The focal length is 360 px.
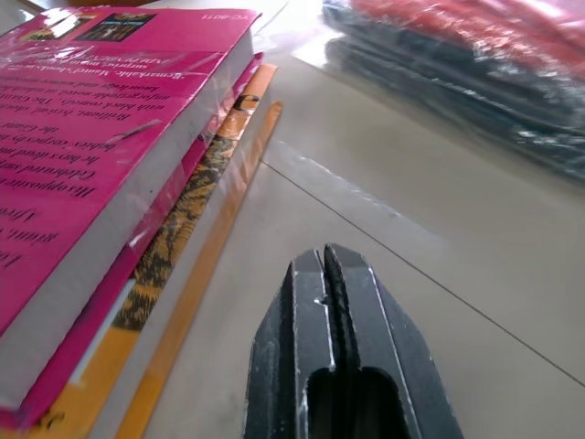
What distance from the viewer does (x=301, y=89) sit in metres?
0.24

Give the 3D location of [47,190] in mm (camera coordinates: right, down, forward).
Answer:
(-73, -9, 109)

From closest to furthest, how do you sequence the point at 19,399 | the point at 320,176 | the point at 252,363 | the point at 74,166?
the point at 252,363 < the point at 19,399 < the point at 74,166 < the point at 320,176

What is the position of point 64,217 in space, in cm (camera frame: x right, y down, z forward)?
(-6.3, -0.1, 10.1)

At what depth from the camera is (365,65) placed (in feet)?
0.82

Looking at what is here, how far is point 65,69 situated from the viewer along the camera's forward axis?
0.556 ft

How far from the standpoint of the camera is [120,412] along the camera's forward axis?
0.315ft

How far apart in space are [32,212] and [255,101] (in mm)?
118

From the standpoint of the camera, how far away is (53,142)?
12.7 cm

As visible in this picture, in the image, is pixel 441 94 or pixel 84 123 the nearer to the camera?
pixel 84 123

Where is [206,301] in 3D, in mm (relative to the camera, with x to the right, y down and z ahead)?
(-31, 31, 137)

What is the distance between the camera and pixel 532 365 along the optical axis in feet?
0.36

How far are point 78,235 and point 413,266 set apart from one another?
11.4 cm

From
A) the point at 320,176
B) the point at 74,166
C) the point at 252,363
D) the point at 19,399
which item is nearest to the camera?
the point at 252,363

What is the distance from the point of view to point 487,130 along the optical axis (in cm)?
19.6

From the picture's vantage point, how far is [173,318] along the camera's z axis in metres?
0.12

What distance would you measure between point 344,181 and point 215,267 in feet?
0.25

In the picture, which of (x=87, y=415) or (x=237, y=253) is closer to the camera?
(x=87, y=415)

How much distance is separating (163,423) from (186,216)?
0.220 ft

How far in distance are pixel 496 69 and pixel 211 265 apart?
0.554 feet

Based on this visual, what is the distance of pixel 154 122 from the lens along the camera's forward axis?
0.434 ft

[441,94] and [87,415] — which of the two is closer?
[87,415]

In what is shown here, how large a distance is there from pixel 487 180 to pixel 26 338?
0.615 ft
